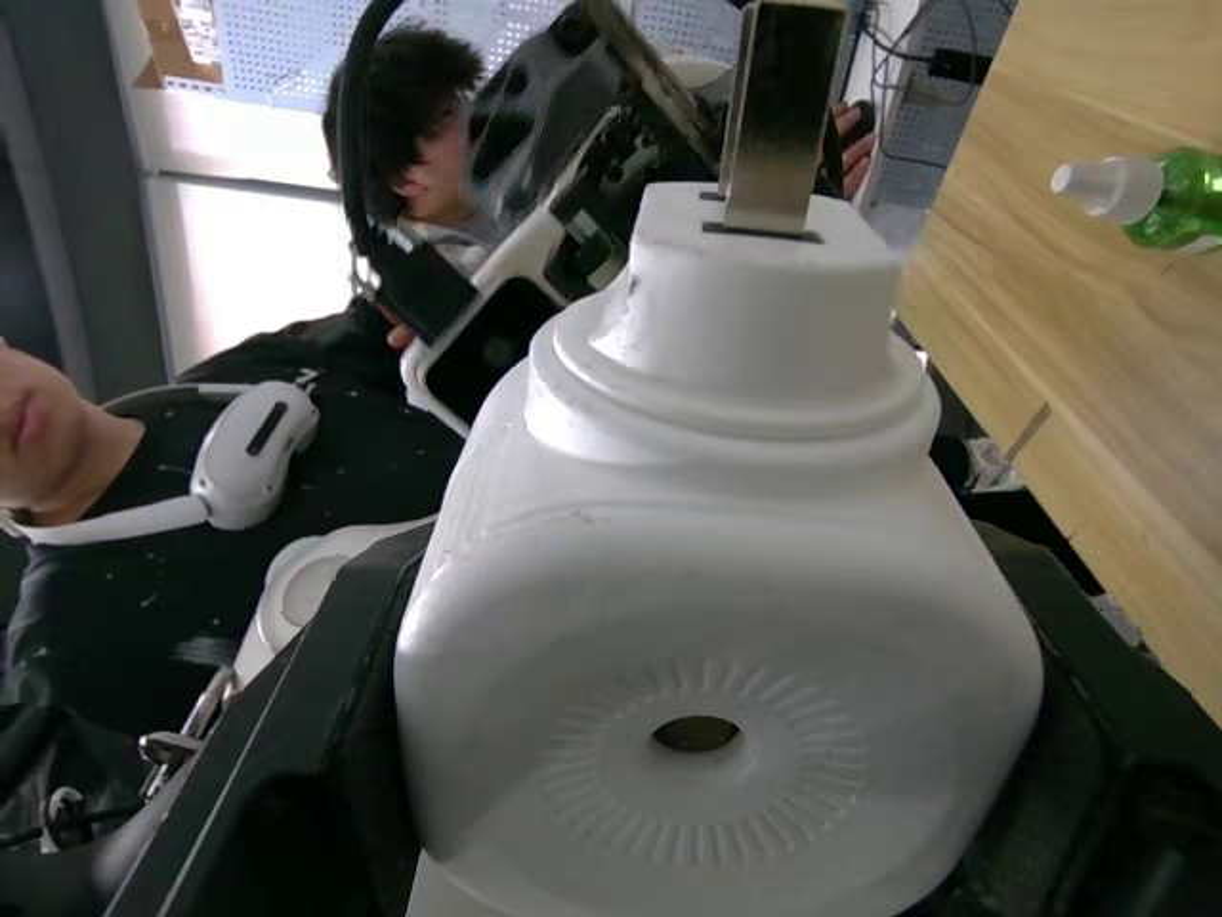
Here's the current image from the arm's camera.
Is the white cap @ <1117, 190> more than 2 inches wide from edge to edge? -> no
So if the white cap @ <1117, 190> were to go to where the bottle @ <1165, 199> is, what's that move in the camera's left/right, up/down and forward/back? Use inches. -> 0.8 inches to the right, 0.2 inches down and 0.1 inches back
